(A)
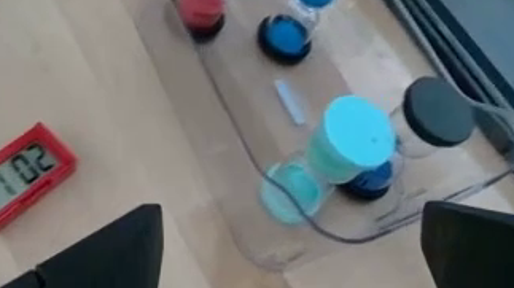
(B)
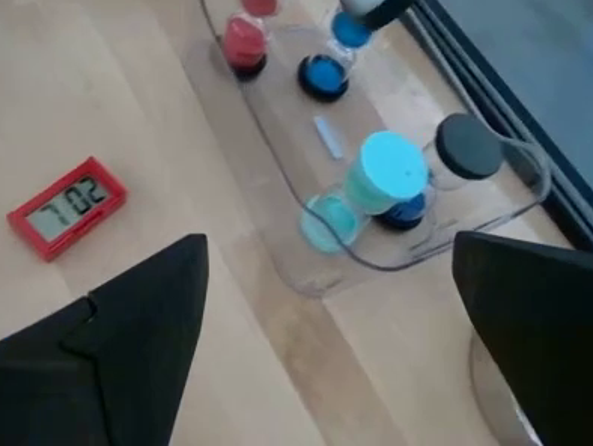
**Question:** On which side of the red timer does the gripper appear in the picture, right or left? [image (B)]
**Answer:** Right

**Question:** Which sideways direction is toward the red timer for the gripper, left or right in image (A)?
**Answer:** Left

